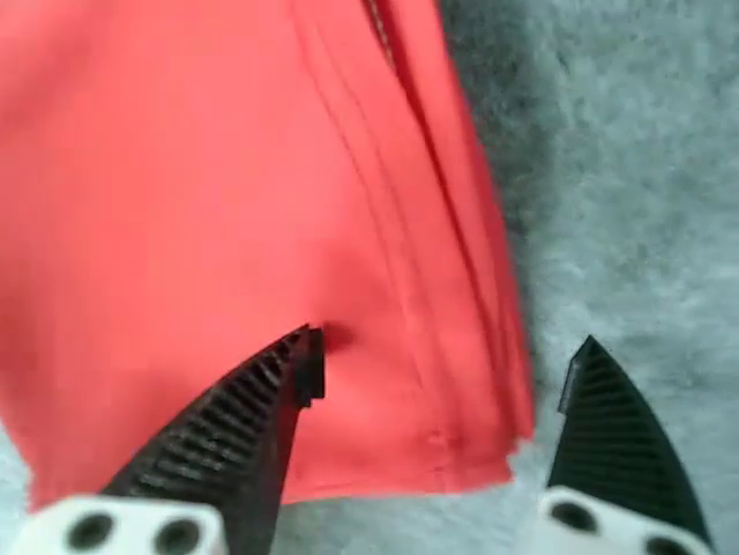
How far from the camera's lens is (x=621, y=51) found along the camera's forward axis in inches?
4.39

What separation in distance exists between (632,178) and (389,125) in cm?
5.5

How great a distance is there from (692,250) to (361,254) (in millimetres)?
75

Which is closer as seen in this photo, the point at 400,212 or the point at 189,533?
the point at 189,533

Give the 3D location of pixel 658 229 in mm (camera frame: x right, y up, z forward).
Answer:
(67, 9, 119)

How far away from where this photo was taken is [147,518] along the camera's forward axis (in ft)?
0.238

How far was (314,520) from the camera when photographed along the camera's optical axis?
180mm

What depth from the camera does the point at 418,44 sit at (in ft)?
0.356

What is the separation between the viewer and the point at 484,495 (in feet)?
0.507

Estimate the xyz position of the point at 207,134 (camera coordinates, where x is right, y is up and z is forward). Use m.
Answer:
(-0.041, 0.036, 0.139)

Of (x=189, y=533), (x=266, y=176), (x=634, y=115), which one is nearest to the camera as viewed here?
(x=189, y=533)

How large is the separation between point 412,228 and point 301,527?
0.122 m

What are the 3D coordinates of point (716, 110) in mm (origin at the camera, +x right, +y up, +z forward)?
(74, 33, 109)

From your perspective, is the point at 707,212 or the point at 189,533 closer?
the point at 189,533

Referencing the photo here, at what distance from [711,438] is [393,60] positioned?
118mm

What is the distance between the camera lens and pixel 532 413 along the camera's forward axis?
132 mm

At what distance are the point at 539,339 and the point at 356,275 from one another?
0.050 meters

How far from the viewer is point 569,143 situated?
0.120m

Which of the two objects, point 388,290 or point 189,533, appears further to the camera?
point 388,290

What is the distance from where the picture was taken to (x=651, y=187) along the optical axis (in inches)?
4.61

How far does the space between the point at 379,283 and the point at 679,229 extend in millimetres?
69

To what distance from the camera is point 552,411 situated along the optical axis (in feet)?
0.458

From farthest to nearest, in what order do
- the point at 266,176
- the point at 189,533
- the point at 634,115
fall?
the point at 266,176 → the point at 634,115 → the point at 189,533
